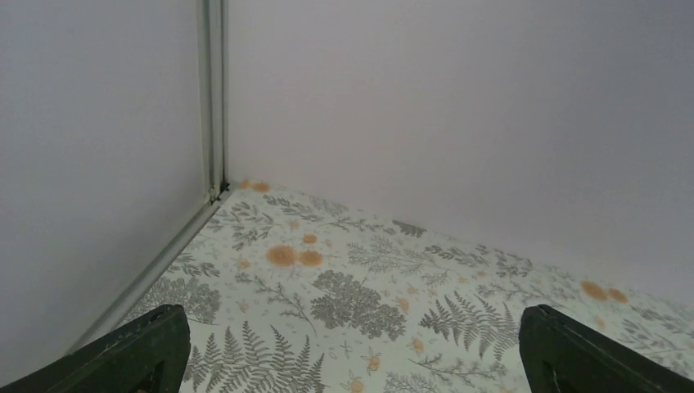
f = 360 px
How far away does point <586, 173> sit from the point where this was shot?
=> roughly 49.1 cm
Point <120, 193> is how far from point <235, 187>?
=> roughly 22.6 cm
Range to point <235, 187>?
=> roughly 62.2 cm
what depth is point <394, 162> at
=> roughly 54.8 cm
